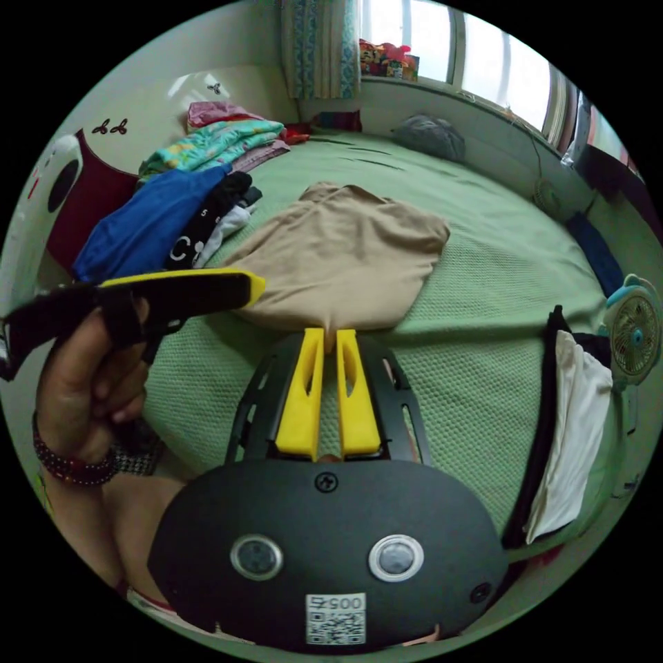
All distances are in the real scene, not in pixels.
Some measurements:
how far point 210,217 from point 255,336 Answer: 219 millimetres
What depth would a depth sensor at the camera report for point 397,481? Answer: 44 millimetres
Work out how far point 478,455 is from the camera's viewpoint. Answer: 168 millimetres
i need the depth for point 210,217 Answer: 242 millimetres
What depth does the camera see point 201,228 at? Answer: 239 millimetres
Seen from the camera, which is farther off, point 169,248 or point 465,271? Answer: point 465,271
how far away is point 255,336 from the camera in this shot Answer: 236 millimetres
